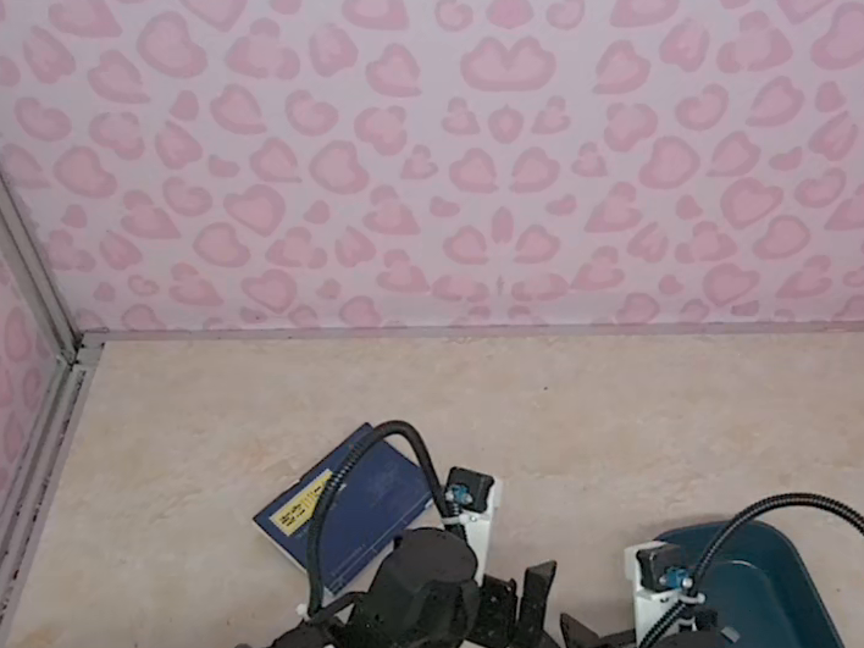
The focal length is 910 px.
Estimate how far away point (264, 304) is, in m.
1.240
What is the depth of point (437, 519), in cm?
104.8
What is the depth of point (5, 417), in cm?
114.6
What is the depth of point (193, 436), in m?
1.130
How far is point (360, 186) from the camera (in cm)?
110.0
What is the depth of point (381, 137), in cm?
105.1
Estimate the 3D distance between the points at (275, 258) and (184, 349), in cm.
18.4
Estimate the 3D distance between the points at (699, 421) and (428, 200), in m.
0.435
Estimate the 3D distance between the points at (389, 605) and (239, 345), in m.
0.694
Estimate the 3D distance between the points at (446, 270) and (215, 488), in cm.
40.3
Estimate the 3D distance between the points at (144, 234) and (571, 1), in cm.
58.5
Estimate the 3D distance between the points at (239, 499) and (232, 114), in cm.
44.0
